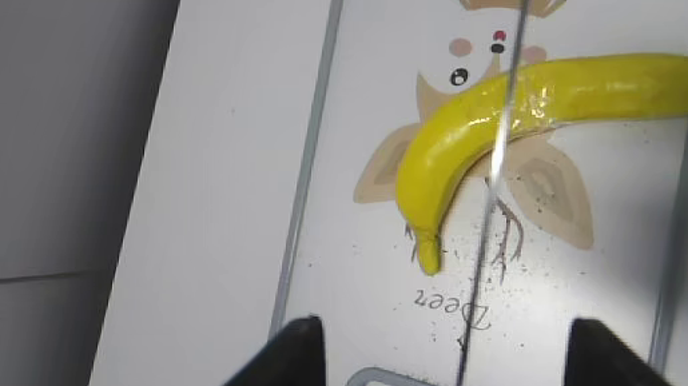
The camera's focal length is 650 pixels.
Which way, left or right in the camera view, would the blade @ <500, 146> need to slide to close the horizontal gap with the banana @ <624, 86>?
Right
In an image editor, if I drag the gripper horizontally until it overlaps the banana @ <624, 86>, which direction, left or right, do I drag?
Right
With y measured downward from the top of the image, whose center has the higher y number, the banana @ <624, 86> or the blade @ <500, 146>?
The blade
